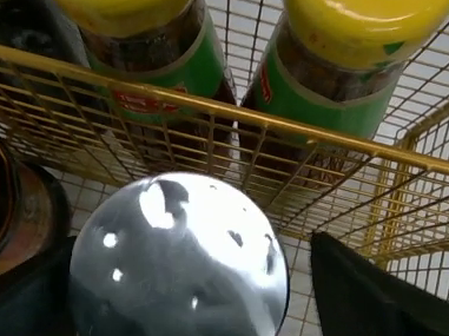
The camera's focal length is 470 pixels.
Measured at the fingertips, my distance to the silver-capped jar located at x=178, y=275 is 1.4 in.
